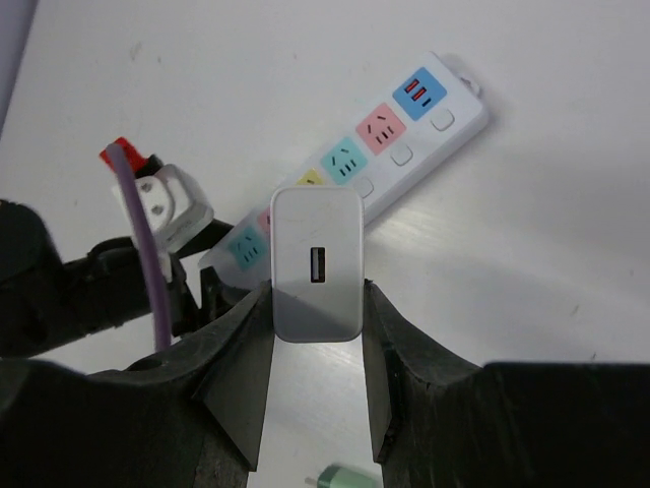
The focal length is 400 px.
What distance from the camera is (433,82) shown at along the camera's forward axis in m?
0.33

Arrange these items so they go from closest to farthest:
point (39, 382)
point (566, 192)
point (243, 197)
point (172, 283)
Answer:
point (39, 382) < point (172, 283) < point (566, 192) < point (243, 197)

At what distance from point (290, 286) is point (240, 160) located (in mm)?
331

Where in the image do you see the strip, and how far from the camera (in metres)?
(396, 132), 0.339 metres

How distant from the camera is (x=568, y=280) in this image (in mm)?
305

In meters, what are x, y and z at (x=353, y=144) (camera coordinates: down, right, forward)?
(-0.086, 0.018, 0.353)

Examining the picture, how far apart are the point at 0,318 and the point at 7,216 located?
0.06 metres

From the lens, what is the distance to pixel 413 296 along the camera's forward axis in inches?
13.85

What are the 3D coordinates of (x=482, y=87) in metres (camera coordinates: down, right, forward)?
(-0.132, 0.128, 0.341)

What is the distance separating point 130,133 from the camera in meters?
0.51

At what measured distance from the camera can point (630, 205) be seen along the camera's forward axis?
0.961 feet

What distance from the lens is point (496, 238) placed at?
328 millimetres

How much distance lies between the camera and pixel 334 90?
398 millimetres

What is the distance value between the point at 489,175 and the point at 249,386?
0.29 metres

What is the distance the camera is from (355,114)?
355 millimetres

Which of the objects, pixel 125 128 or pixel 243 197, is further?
pixel 125 128

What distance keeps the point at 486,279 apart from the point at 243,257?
8.60 inches

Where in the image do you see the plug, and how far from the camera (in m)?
(317,254), 0.136 m

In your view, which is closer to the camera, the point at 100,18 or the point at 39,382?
the point at 39,382
